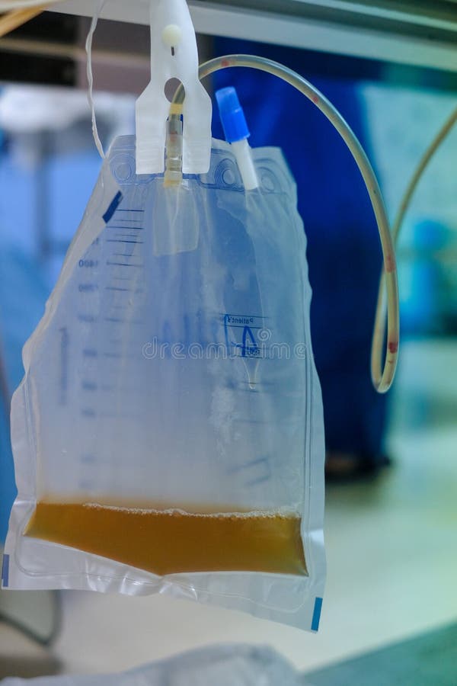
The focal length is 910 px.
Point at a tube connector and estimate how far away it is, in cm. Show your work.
Location: (237, 134)
Edge pixels: (224, 88), (252, 189)
Span in the image = √((252 - 224)² + (189 - 88)²) = 105 px
Physical span ≈ 6.3 cm
Depth = focal length × physical span / span in the image = 910 × 6.3 / 105 = 54.6 cm
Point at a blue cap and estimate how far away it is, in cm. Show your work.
Location: (231, 115)
Edge pixels: (224, 88), (239, 139)
Span in the image = √((239 - 224)² + (139 - 88)²) = 53 px
Physical span ≈ 3.2 cm
Depth = focal length × physical span / span in the image = 910 × 3.2 / 53 = 54.9 cm
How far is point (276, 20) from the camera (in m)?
0.604
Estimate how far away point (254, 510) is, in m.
0.579
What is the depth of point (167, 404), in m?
0.585
